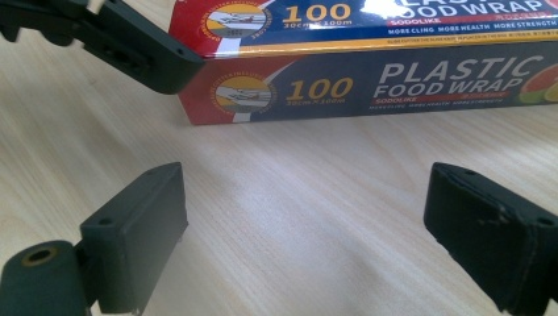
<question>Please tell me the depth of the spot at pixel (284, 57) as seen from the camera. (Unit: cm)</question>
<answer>13.9 centimetres.</answer>
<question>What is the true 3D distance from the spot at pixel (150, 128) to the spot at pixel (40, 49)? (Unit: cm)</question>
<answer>12.9 centimetres.</answer>
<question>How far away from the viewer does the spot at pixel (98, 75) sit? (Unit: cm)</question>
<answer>20.5 centimetres.</answer>
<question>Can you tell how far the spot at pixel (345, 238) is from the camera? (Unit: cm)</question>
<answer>14.3 centimetres.</answer>
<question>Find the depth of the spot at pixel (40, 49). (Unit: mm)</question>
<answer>220 millimetres.</answer>
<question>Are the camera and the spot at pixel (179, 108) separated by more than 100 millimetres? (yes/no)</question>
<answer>Yes.</answer>
